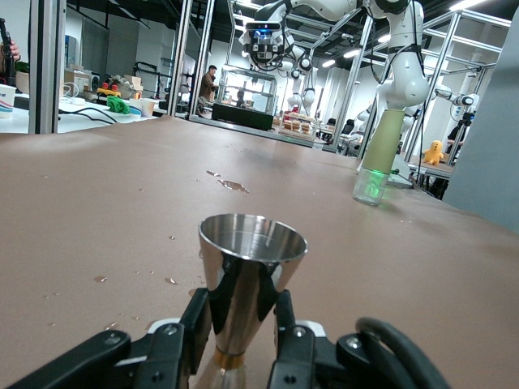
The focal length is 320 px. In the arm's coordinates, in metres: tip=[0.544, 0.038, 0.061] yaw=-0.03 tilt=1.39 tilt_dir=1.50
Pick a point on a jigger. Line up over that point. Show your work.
Jigger: at (251, 279)
Where the gripper would land: (242, 316)
Error right in the picture ≈ -0.002 m
Error up in the picture ≈ -0.033 m (measured parallel to the ground, though from here the point appears above the landing spot)
Picture right, in the arm's axes = (cos(yaw), sin(yaw)) = (cos(-0.03), sin(-0.03)) = (1.000, -0.030)
Picture up, in the arm's axes = (-sin(yaw), cos(yaw)) = (0.030, 1.000)
Move = error right * picture right + error up * picture up = -0.002 * (1.000, -0.030) + (-0.033) * (0.030, 1.000) = (-0.003, -0.033) m
Target = tip + move = (0.544, 0.038) + (-0.003, -0.033) = (0.541, 0.005) m
Length of the move = sqrt((-0.003)^2 + (-0.033)^2) = 0.033 m
Lined up before the move (within 0.02 m)? 0.033 >= 0.02, so no
